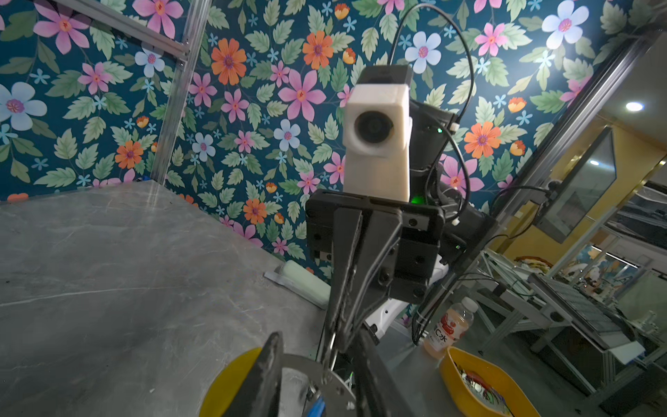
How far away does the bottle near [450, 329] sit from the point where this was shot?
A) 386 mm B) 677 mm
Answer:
B)
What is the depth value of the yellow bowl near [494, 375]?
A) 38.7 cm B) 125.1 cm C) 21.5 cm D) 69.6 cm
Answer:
D)
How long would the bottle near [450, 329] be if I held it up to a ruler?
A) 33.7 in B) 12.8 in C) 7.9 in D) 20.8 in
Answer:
C)
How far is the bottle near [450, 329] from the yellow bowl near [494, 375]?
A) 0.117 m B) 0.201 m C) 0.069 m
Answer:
B)
